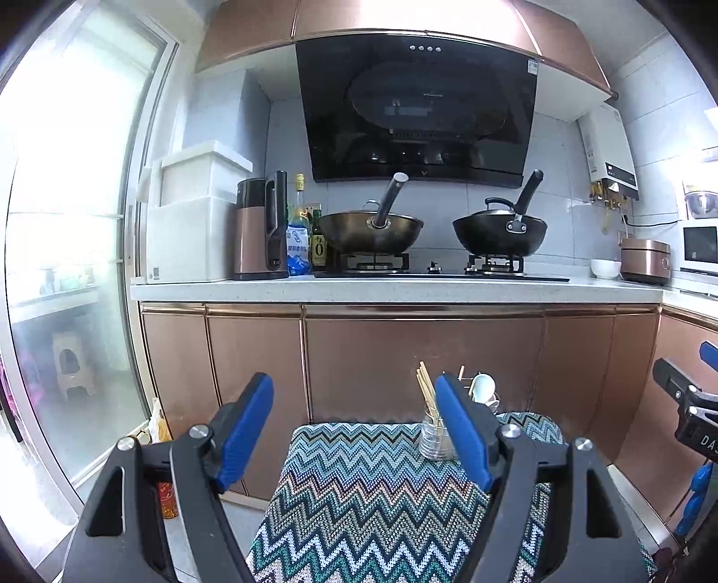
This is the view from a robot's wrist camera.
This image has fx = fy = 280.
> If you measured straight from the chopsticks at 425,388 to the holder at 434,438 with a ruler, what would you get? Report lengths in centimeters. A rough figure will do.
About 10 cm.
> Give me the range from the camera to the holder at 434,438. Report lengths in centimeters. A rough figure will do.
About 46 cm.
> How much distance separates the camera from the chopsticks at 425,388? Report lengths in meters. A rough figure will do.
About 0.48 m.
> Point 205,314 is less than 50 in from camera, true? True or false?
True.
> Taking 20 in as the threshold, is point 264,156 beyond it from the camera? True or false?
True.
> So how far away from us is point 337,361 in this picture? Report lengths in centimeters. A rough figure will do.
About 60 cm.
